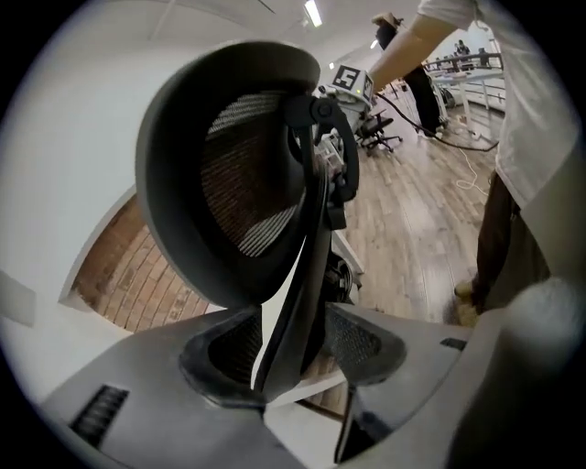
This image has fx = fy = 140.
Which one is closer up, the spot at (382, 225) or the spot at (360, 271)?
The spot at (360, 271).

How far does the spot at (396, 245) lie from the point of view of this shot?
41.7 inches.

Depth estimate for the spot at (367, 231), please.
53.5 inches.

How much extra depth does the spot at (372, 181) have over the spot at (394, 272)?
33.6 inches.

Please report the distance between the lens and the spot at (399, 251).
39.7 inches.

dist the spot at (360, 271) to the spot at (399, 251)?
15.2 inches.

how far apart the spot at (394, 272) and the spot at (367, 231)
21.2 inches.

